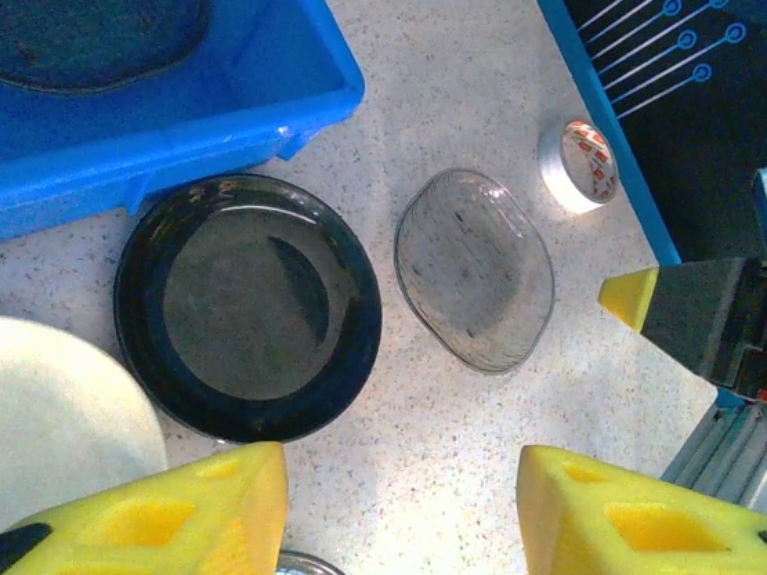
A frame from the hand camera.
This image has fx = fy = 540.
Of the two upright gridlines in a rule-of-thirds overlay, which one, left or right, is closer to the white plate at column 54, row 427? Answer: Left.
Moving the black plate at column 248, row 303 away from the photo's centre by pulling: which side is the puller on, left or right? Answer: Left.
